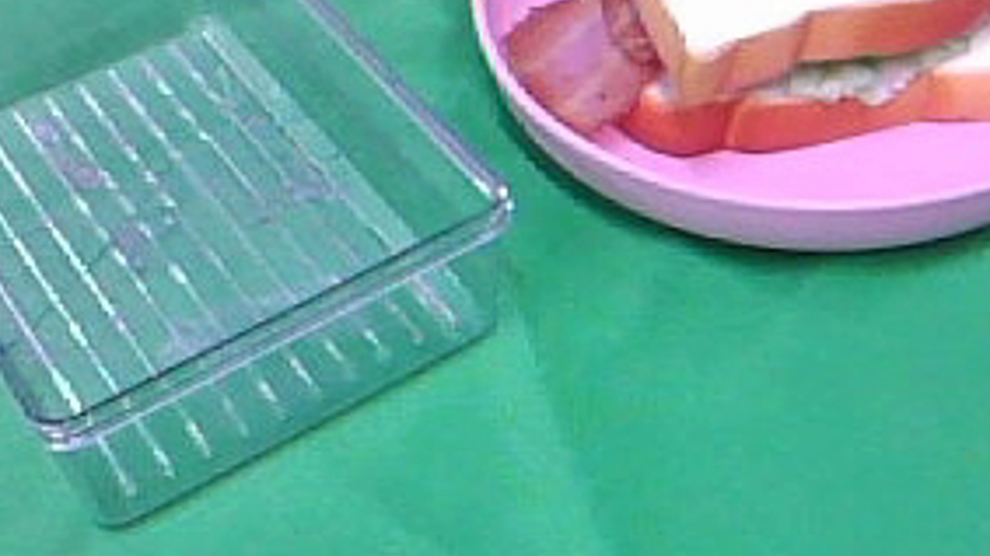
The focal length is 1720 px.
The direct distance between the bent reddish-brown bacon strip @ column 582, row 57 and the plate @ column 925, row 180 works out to 106 mm.
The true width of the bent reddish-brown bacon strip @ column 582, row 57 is 38 mm.
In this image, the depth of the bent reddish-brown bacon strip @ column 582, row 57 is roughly 508 mm.
